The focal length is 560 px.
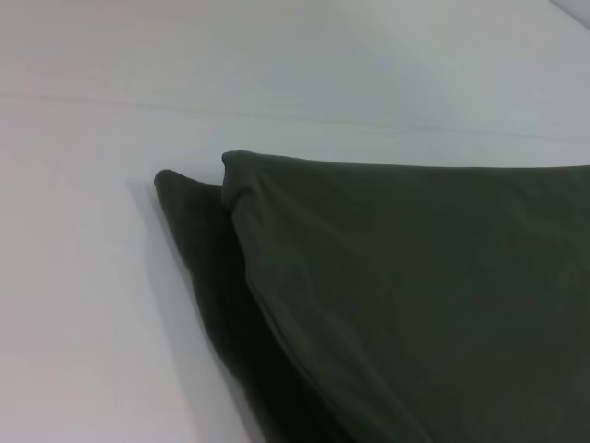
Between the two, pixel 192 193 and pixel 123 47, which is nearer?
pixel 192 193

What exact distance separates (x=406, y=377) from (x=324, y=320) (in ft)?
0.151

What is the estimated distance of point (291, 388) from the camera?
23.9 centimetres

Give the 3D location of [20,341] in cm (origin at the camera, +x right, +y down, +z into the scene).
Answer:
(-10.2, 4.5, 21.6)

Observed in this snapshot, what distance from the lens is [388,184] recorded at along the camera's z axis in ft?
1.267

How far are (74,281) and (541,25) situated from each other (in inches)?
34.61

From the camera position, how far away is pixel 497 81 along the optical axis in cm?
62.1

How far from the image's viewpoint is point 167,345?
0.772 ft

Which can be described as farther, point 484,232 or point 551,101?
point 551,101

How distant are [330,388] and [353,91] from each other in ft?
1.002

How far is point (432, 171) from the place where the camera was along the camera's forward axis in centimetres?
42.2

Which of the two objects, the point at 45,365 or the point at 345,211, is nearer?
the point at 45,365

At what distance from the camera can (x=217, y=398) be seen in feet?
0.738

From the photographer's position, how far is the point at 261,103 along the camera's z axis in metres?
0.413

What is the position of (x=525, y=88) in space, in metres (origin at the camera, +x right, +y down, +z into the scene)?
(0.266, -0.154, 0.637)

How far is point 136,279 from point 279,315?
6.7 cm

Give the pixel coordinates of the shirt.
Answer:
(407, 294)

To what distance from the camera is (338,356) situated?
0.827 feet
